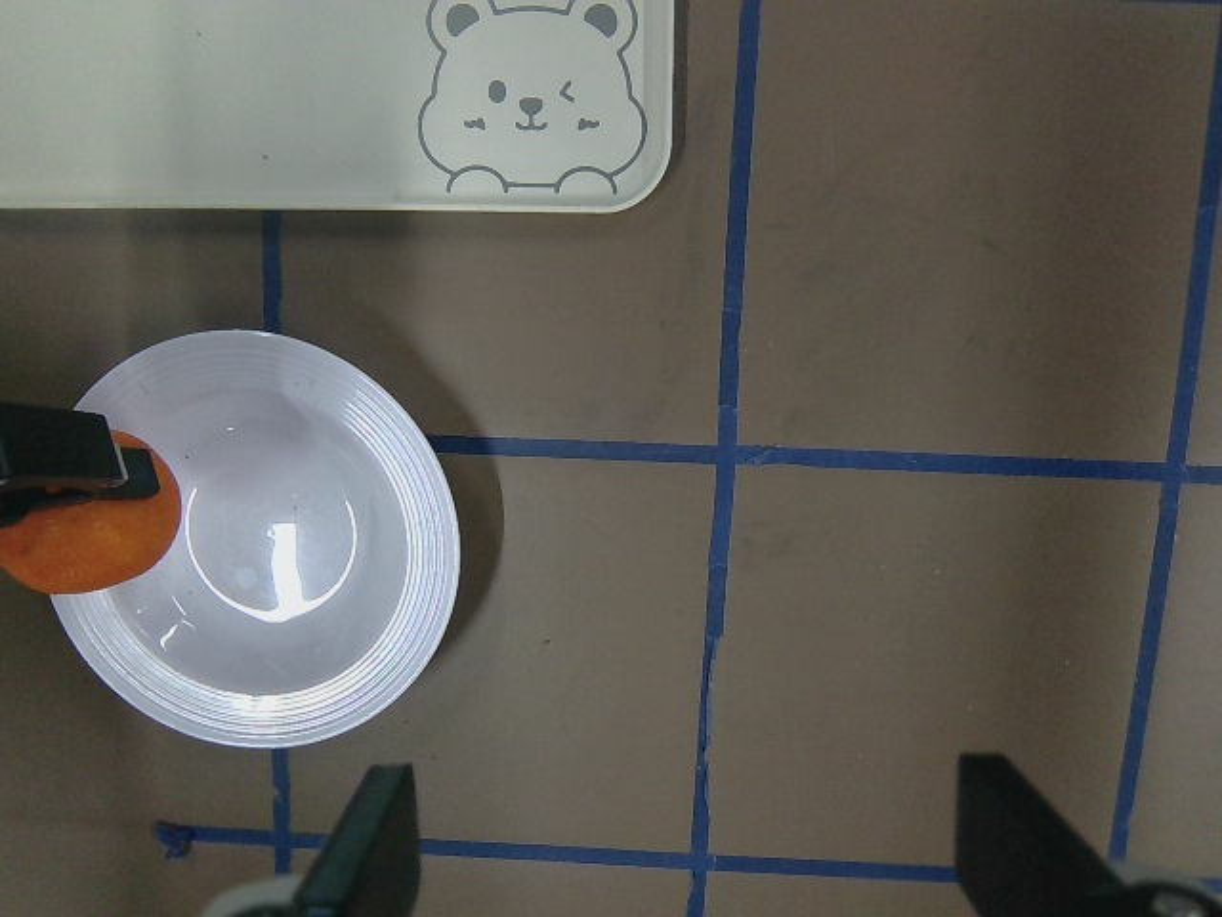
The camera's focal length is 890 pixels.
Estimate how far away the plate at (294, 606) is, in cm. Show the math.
Real span ≈ 22.2 cm
Edges: (233, 743), (289, 338)
Span in pixels = √((289 - 233)² + (743 - 338)²) = 409 px
Distance from the camera = focal length × real span / span in pixels = 890 × 22.2 / 409 = 48.3 cm
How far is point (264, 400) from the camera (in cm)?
45.7
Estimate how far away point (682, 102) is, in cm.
44.9
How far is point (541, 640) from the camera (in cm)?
49.8
